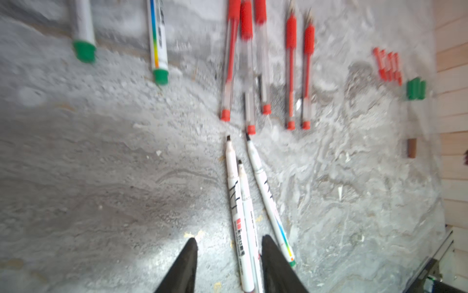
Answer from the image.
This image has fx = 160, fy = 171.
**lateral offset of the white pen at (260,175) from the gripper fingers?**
right 3.1 cm

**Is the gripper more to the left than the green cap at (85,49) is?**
no

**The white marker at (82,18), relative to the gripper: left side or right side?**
left

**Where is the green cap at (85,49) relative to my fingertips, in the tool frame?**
left 8.2 cm, then up 9.4 cm, then forward 4.9 cm

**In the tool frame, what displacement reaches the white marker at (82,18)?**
left 8.1 cm, then up 10.9 cm, then forward 5.4 cm

